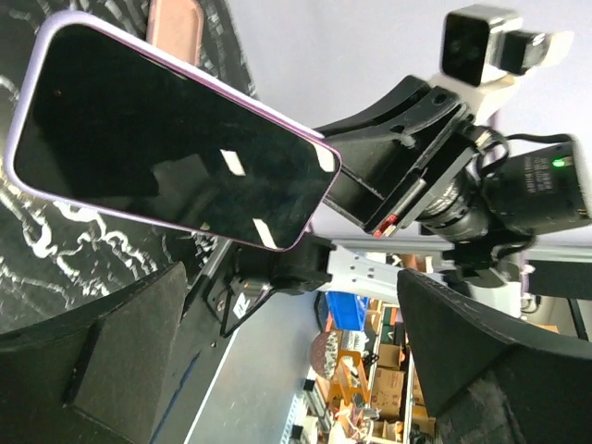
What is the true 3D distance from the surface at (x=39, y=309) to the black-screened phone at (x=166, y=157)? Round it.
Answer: About 23 cm, straight-line.
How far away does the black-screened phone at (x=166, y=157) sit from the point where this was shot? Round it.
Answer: I'd estimate 16 cm.
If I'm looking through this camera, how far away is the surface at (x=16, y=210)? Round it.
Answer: It's about 28 cm away.
